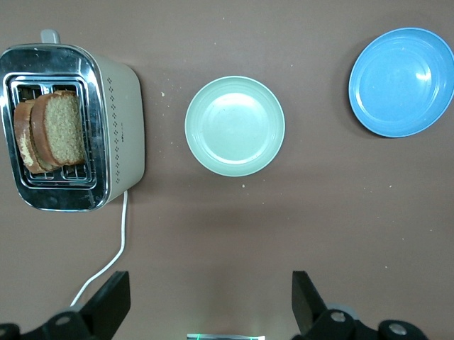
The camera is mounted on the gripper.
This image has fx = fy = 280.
Vertically, in the tool's frame, how far is it from the tool tip's line to the toaster seen at <35, 70>, in centimetres?
18.7 cm up
Which way to the toaster seen at <35, 70> from the tool tip, left or right?
Left
What's the approach distance from the fingertips to the toaster seen at <35, 70>, in centimetres?
Roughly 23.5 cm
